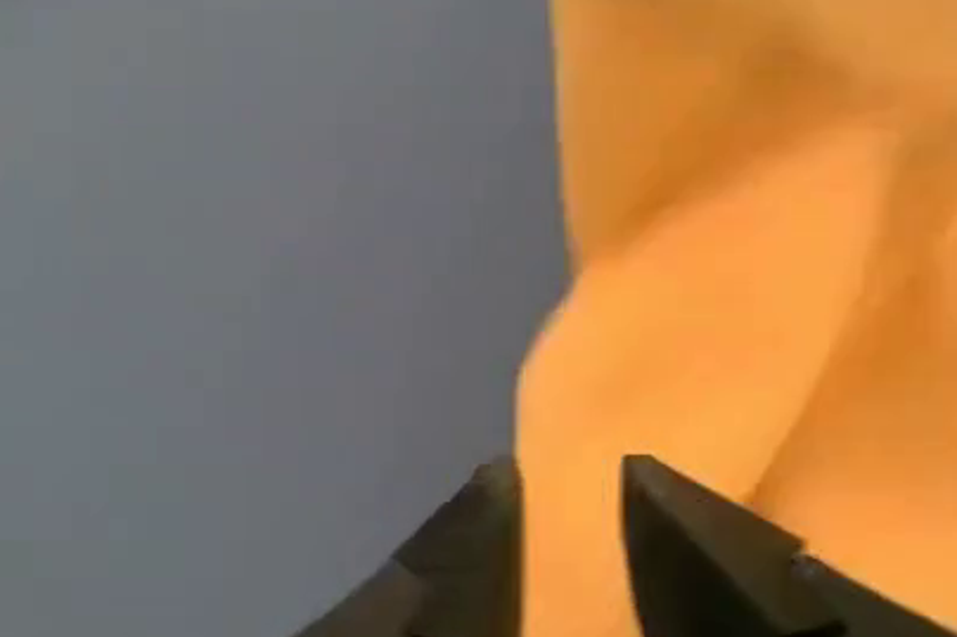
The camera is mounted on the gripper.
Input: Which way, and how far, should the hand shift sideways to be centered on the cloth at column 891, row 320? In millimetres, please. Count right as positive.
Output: +94
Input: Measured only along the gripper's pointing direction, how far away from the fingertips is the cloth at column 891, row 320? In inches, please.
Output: 3.8
